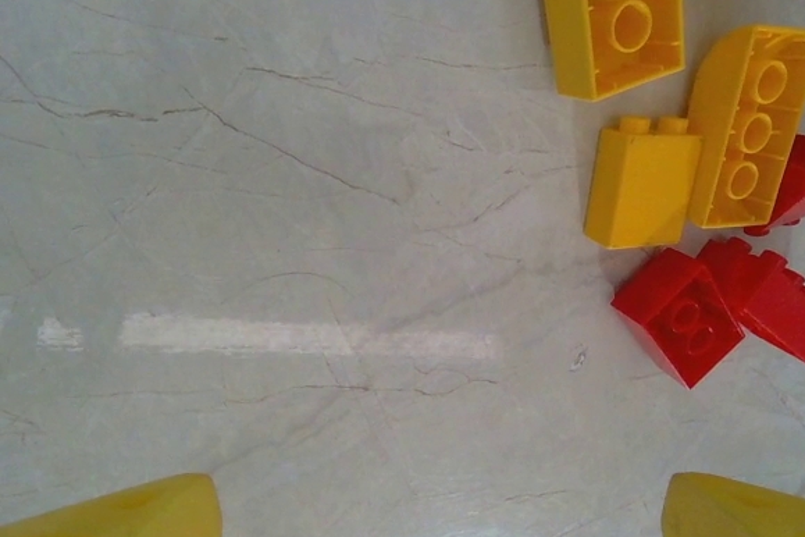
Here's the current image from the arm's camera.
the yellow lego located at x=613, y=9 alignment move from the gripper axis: Right 2 in, then up 3 in
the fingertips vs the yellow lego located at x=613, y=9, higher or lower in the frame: Lower
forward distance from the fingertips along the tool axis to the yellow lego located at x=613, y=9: 4 in
